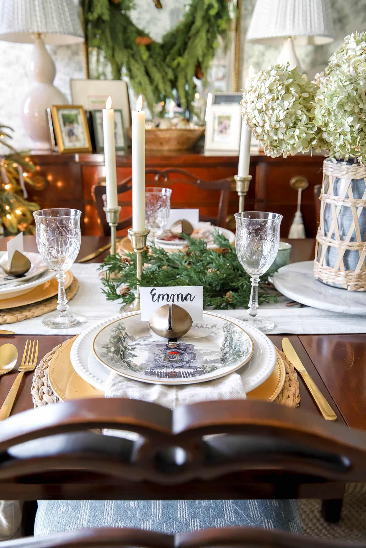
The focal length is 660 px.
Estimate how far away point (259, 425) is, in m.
0.602
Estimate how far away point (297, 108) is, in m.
1.167
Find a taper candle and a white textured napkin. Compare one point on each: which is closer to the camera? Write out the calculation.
Taper candle: at (139, 167), depth ≈ 113.6 cm
White textured napkin: at (175, 391), depth ≈ 86.5 cm
Comparison: 86.5 < 113.6
Closer to the camera: white textured napkin
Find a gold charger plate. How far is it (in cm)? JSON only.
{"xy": [83, 389], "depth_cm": 90.0}
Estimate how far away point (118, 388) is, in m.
0.859
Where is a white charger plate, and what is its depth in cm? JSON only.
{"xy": [101, 371], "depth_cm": 92.0}
